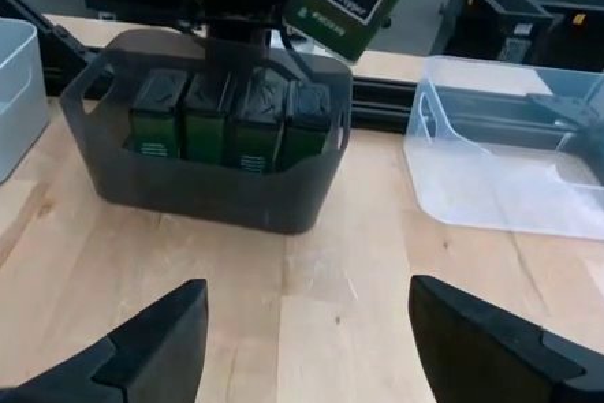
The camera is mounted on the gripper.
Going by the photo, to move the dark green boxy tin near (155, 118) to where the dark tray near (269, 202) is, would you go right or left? right
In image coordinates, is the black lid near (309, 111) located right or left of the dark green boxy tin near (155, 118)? right
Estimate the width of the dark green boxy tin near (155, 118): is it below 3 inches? Yes
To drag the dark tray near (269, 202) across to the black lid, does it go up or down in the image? up
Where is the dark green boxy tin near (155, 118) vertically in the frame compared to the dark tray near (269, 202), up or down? up
